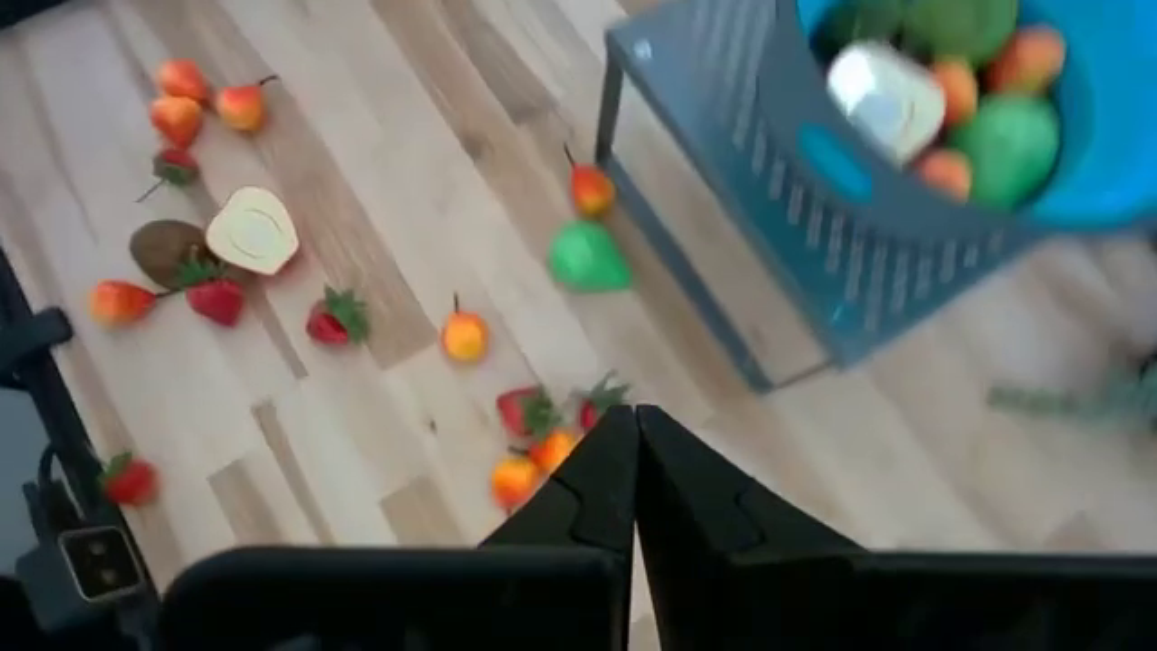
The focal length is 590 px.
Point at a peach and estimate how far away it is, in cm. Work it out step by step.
Position in the image: (1025, 66)
Edges: (1006, 47), (1050, 82)
Span in the image = √((1050 - 1006)² + (82 - 47)²) = 56 px
True span ≈ 2.7 cm
Depth = focal length × true span / span in the image = 590 × 2.7 / 56 = 28.4 cm
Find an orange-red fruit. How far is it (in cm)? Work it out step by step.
Position in the image: (953, 75)
Edges: (950, 60), (964, 120)
Span in the image = √((964 - 950)² + (120 - 60)²) = 62 px
True span ≈ 2.9 cm
Depth = focal length × true span / span in the image = 590 × 2.9 / 62 = 27.6 cm
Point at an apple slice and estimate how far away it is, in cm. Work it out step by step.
Position in the image: (250, 235)
Edges: (223, 208), (289, 259)
Span in the image = √((289 - 223)² + (259 - 208)²) = 83 px
True span ≈ 5.4 cm
Depth = focal length × true span / span in the image = 590 × 5.4 / 83 = 38.4 cm
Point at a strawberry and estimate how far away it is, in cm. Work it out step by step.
Position in the image: (338, 324)
Edges: (310, 316), (366, 316)
Span in the image = 366 - 310 = 56 px
True span ≈ 3.5 cm
Depth = focal length × true span / span in the image = 590 × 3.5 / 56 = 36.9 cm
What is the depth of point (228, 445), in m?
0.39
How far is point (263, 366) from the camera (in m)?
0.41
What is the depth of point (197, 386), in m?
0.40
